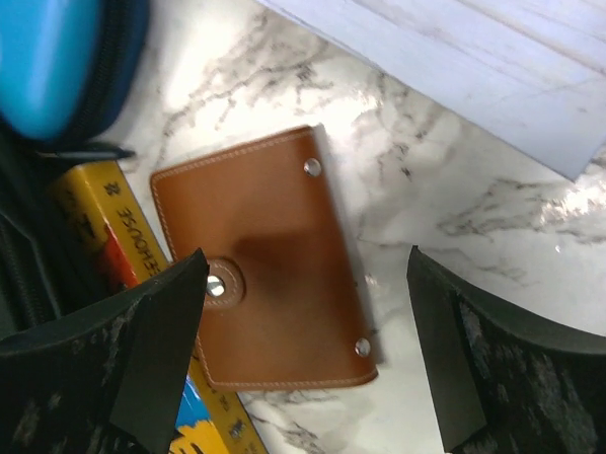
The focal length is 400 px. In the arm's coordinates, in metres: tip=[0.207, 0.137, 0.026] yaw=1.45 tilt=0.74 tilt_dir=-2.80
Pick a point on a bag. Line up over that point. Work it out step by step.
Bag: pixel (67, 54)
Going straight down, the gripper lands at: (311, 261)
Offset right in the image ≈ -0.083 m
Offset up in the image ≈ 0.077 m
Image right, in the arm's axes = (cos(yaw), sin(yaw)) = (cos(1.45), sin(1.45)) = (0.121, 0.993)
Image up, in the arm's axes = (-sin(yaw), cos(yaw)) = (-0.993, 0.121)
Move = offset right × image right + offset up × image up = -0.083 × (0.121, 0.993) + 0.077 × (-0.993, 0.121) = (-0.087, -0.073) m
New position = tip + move = (0.207, 0.137) + (-0.087, -0.073) = (0.120, 0.064) m
Distance to move = √((-0.087)² + (-0.073)²) = 0.114 m
Lined up already (within 0.02 m)? 0.114 ≥ 0.02, so no
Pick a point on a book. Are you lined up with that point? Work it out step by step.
Book: pixel (98, 205)
Going straight down, the gripper lands at: (311, 261)
Offset right in the image ≈ -0.096 m
Offset up in the image ≈ 0.018 m
Image right, in the arm's axes = (cos(yaw), sin(yaw)) = (cos(1.45), sin(1.45)) = (0.121, 0.993)
Image up, in the arm's axes = (-sin(yaw), cos(yaw)) = (-0.993, 0.121)
Move = offset right × image right + offset up × image up = -0.096 × (0.121, 0.993) + 0.018 × (-0.993, 0.121) = (-0.029, -0.093) m
New position = tip + move = (0.207, 0.137) + (-0.029, -0.093) = (0.178, 0.044) m
Distance to move = √((-0.029)² + (-0.093)²) = 0.097 m
Lined up (within 0.02 m)? 0.097 ≥ 0.02, so no
